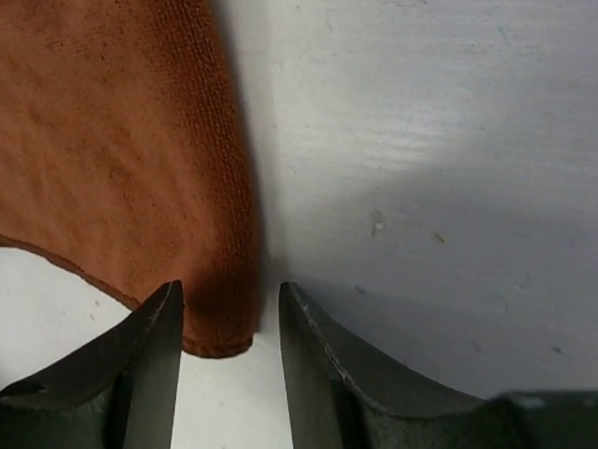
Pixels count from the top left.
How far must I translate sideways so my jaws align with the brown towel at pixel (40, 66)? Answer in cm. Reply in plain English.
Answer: Relative to the jaws, the side-to-side position of the brown towel at pixel (40, 66) is 6.9 centimeters left.
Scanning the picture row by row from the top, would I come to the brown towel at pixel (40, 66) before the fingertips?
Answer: Yes.
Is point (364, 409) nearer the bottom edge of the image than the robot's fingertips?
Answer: Yes.
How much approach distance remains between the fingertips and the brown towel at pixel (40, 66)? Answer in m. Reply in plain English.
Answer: Ignoring sideways offset, the brown towel at pixel (40, 66) is ahead of the fingertips along the gripper's axis by 0.080 meters.
